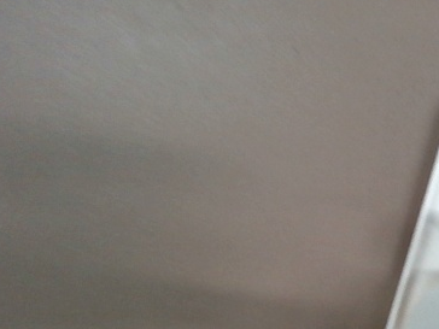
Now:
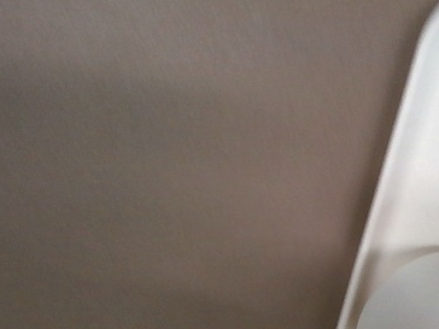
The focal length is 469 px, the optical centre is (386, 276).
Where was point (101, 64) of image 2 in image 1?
[225, 136]
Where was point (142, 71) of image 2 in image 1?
[253, 140]
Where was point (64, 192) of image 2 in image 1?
[191, 225]
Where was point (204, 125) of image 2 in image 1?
[294, 176]
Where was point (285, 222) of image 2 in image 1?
[350, 244]
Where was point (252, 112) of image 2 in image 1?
[329, 167]
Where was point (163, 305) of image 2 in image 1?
[257, 309]
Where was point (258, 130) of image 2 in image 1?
[333, 179]
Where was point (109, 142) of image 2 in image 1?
[226, 190]
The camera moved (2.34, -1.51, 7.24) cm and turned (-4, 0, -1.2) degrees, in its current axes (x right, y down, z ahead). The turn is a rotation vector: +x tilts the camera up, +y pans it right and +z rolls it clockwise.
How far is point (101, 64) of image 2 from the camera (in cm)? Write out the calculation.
Same point in image 1: (225, 136)
Lens distortion: small
Corrected for the turn = (225, 136) rotated by (4, 0, 1.2) degrees = (225, 96)
Shift in x = 225 − 101 = 124 px
Pixels from centre = 225 − 386 = -161 px
Depth = (focal length × move right − pixels from centre × move ahead) ÷ shift = (469 × 2.34 − (-161) × 7.24) ÷ 124 = (1097.46 − (-1165.64)) ÷ 124 = 2263.1 ÷ 124 = 18.3 cm
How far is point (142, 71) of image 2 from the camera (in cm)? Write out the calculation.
Same point in image 1: (253, 140)
Lens distortion: small
Corrected for the turn = (253, 140) rotated by (4, 0, 1.2) degrees = (253, 101)
Shift in x = 253 − 142 = 111 px
Pixels from centre = 253 − 386 = -133 px
Depth = (focal length × move right − pixels from centre × move ahead) ÷ shift = (469 × 2.34 − (-133) × 7.24) ÷ 111 = (1097.46 − (-962.92)) ÷ 111 = 2060.38 ÷ 111 = 18.6 cm
